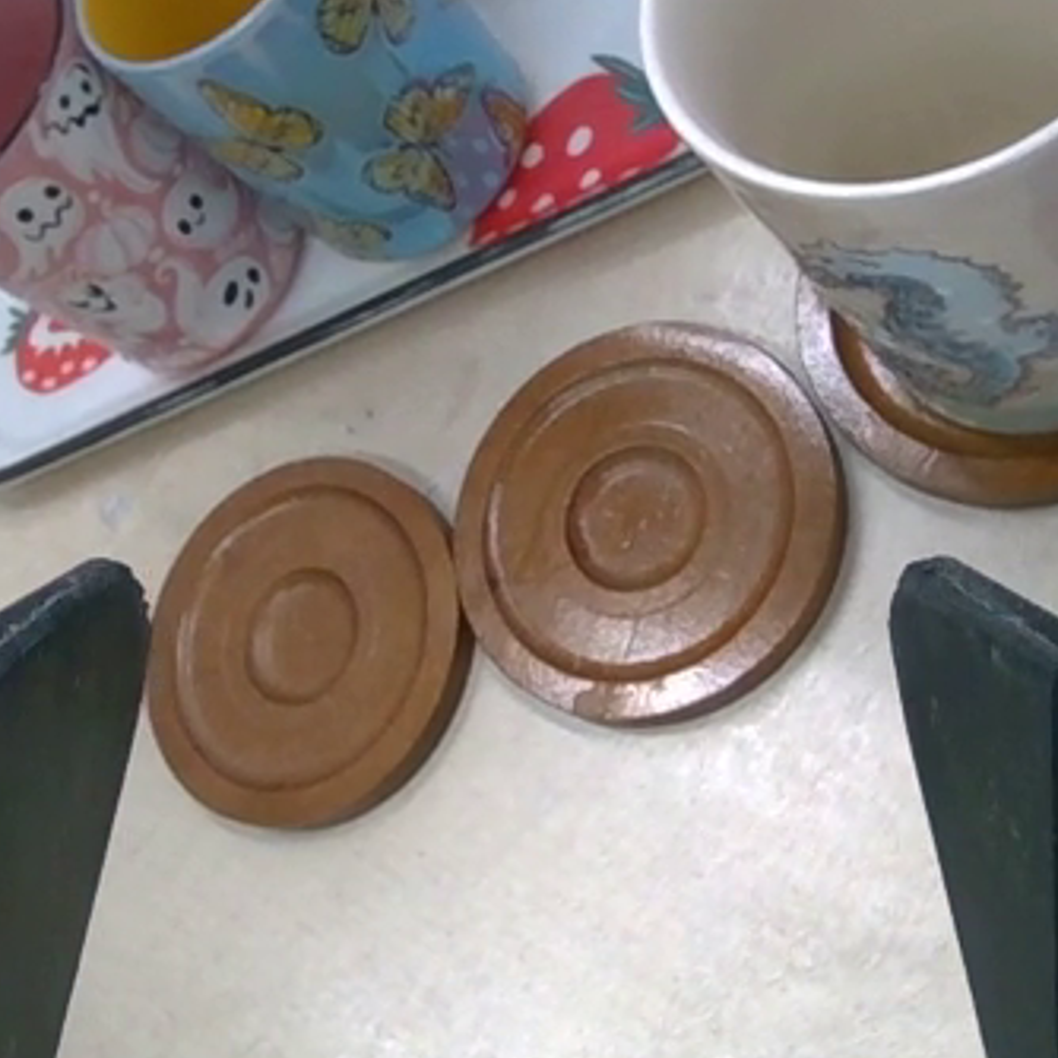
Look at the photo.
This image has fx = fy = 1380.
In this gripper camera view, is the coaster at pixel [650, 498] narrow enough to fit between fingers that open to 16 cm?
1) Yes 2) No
1)
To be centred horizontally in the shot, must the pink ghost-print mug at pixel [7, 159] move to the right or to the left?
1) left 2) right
2)
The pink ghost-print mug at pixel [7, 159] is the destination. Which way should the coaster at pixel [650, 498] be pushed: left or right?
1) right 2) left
2)
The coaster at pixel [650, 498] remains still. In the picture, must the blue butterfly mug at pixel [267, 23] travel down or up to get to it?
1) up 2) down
2)
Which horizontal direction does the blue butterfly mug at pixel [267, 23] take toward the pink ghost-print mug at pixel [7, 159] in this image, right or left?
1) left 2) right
1)
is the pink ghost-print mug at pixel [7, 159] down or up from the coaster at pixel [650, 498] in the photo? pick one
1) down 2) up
2)
